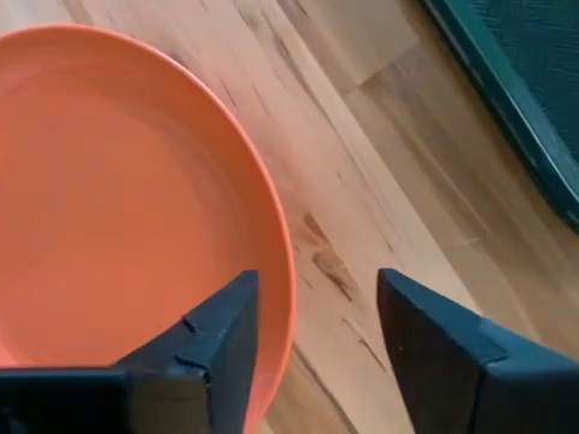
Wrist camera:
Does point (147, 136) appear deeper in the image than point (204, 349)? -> yes
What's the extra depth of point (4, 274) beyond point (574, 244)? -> Around 6.1 centimeters deeper.
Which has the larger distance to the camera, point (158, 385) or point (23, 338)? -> Point (23, 338), by depth.
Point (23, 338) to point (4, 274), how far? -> About 4.1 centimeters.
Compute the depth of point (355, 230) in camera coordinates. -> That's 19.9 centimeters.
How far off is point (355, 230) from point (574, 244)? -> The distance is about 9.9 centimeters.
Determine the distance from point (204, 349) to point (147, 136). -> I'd say 17.6 centimeters.
